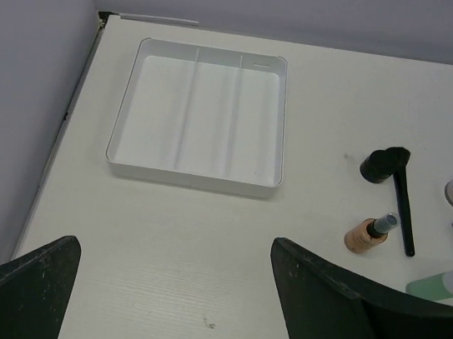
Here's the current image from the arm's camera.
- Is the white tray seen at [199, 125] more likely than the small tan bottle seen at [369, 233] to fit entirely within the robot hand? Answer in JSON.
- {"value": "no"}
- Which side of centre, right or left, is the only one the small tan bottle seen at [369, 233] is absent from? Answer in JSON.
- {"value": "left"}
